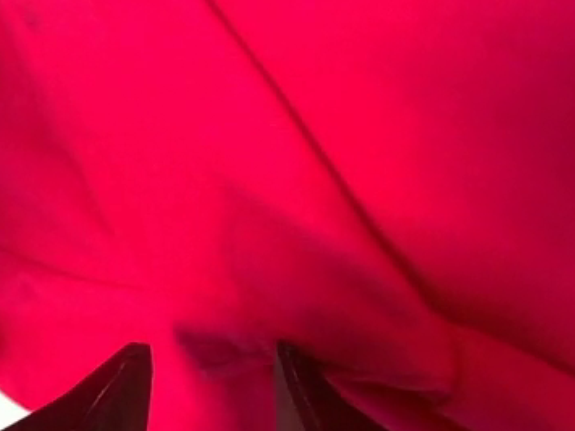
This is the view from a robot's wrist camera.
Where is the red cloth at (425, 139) left-right relative to the gripper fingers, and how far?
44 mm right
The red cloth — how far ahead of the fingertips along the approach axis?
22 mm
